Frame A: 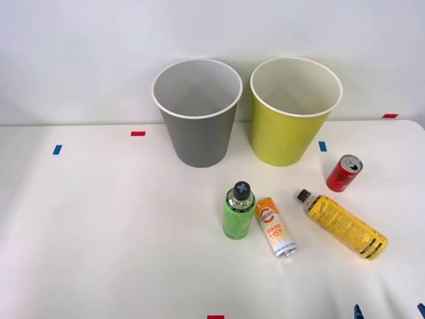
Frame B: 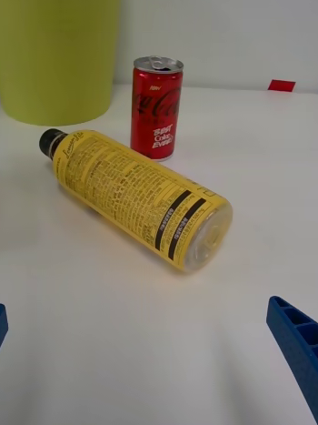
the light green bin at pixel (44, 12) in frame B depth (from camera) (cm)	37.3
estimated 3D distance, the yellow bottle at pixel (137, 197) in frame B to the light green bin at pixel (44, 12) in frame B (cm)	25.4
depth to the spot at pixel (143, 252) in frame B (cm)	30.0
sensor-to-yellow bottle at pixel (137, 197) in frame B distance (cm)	27.0
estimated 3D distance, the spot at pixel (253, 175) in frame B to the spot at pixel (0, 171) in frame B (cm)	28.0
